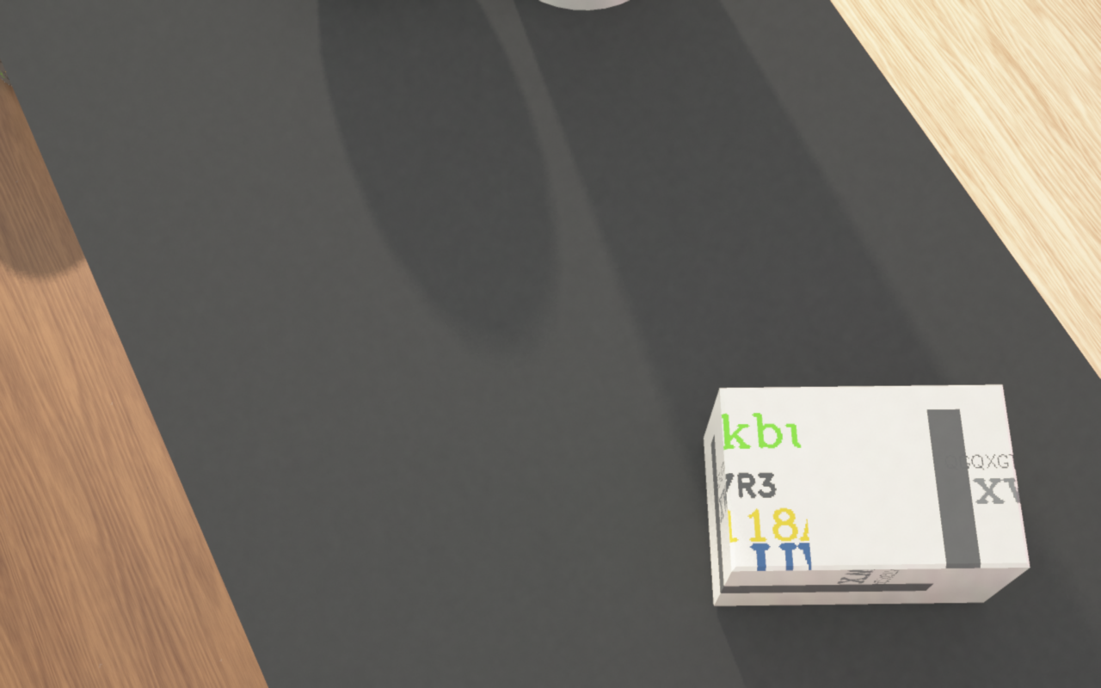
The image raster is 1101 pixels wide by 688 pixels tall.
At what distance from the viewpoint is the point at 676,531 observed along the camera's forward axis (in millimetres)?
320

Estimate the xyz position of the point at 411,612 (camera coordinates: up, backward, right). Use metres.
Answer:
(-0.060, -0.313, -0.031)

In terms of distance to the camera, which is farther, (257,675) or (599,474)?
(257,675)

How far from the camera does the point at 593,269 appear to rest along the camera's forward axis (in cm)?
34.6

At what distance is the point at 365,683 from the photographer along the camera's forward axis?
1.007ft

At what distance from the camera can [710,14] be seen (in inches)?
14.82

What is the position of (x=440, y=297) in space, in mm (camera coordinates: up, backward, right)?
(11, -343, -27)

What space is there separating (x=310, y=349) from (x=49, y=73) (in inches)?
4.27

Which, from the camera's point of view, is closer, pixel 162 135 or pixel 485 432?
pixel 485 432

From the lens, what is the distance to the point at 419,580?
0.316 m

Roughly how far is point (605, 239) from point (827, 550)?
104mm

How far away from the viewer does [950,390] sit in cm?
29.8

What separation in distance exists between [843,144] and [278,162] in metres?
0.146

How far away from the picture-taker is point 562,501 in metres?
0.323

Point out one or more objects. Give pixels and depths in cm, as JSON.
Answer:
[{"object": "box", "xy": [862, 495], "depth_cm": 28.8}]

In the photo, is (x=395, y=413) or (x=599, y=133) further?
(x=599, y=133)

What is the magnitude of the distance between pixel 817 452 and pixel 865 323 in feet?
0.197

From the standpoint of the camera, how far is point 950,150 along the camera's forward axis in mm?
1691
